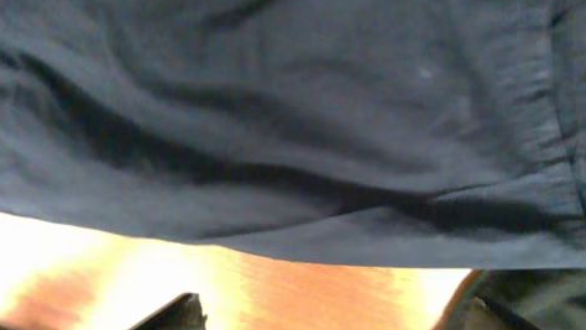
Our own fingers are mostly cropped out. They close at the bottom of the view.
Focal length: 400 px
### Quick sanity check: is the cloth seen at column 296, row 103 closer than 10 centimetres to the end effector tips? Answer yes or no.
No.

